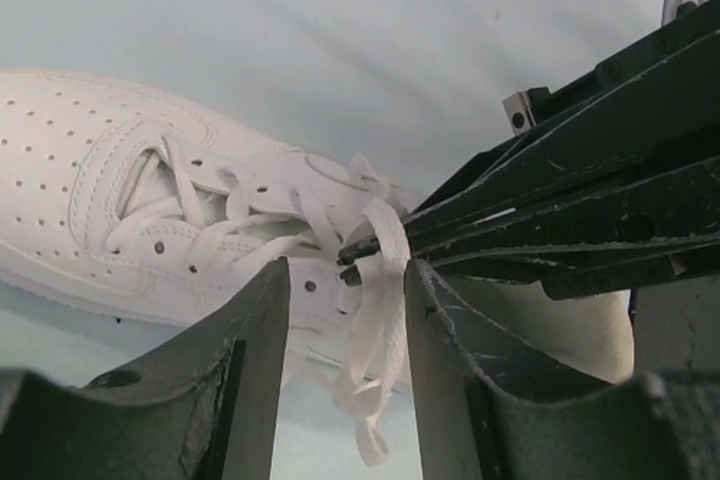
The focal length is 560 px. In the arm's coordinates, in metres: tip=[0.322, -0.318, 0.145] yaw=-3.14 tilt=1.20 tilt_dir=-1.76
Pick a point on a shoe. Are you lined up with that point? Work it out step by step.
Shoe: at (108, 196)
Where the gripper would land if lowered straight down: (225, 314)
Gap right in the image ~ -0.058 m
Gap up in the image ~ 0.031 m
Image right, in the arm's axes = (cos(yaw), sin(yaw)) = (cos(-3.14), sin(-3.14)) = (-1.000, -0.002)
Image up, in the arm's axes = (-sin(yaw), cos(yaw)) = (0.002, -1.000)
Move = gap right * image right + gap up * image up = -0.058 * (-1.000, -0.002) + 0.031 * (0.002, -1.000) = (0.058, -0.031) m
New position = tip + move = (0.322, -0.318) + (0.058, -0.031) = (0.380, -0.349) m
Length of the move = sqrt(0.058**2 + (-0.031)**2) = 0.066 m
Lined up (within 0.02 m)? 0.066 >= 0.02, so no
